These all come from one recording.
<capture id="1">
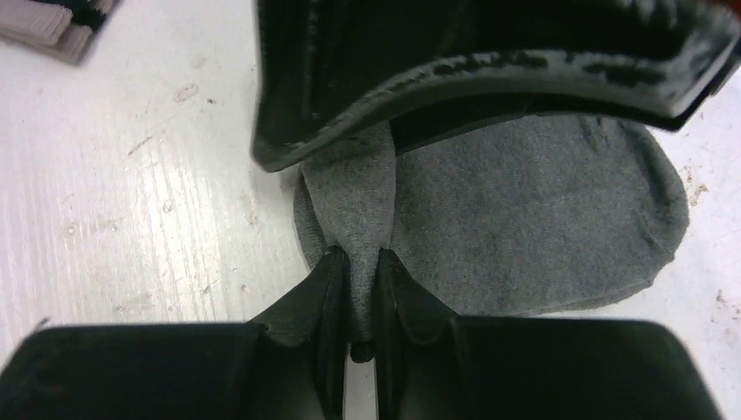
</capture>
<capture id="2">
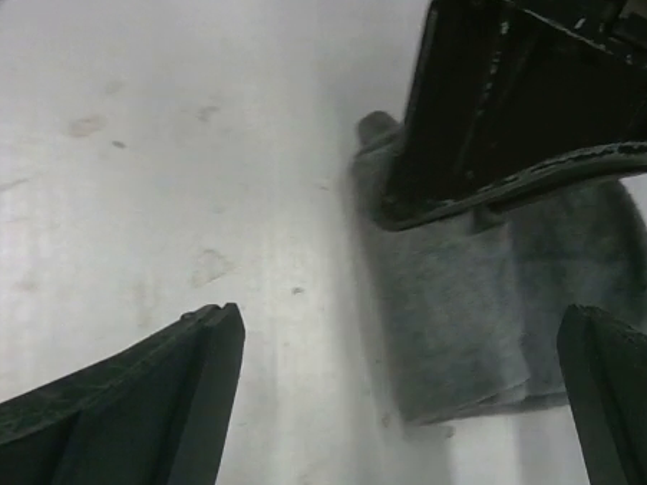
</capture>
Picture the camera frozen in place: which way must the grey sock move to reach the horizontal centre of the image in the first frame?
Left

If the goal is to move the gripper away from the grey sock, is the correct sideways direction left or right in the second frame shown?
Left

